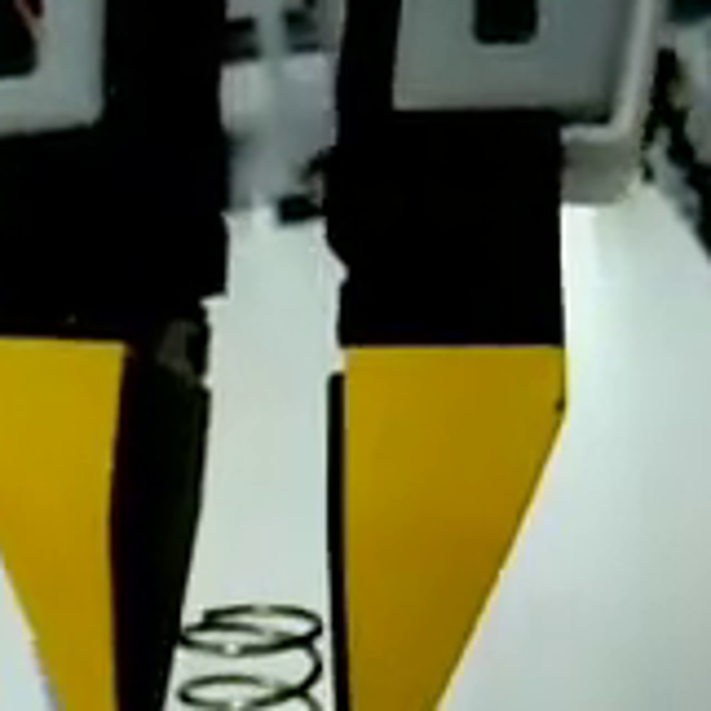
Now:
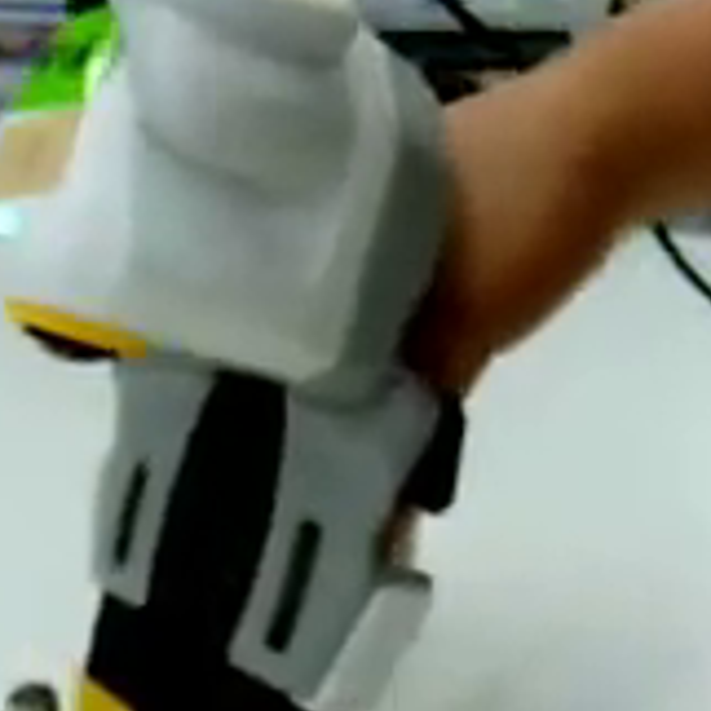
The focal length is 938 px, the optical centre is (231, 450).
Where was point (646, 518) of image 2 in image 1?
hidden
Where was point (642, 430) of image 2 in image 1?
hidden
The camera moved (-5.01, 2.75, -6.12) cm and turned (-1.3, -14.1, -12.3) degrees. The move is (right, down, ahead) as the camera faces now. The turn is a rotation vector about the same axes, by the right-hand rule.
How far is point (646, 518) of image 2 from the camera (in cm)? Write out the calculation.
Same point in image 1: hidden, so can't triangulate
Estimated depth: about 41.0 cm
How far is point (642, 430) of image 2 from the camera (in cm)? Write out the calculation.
Same point in image 1: hidden, so can't triangulate
Estimated depth: about 53.0 cm
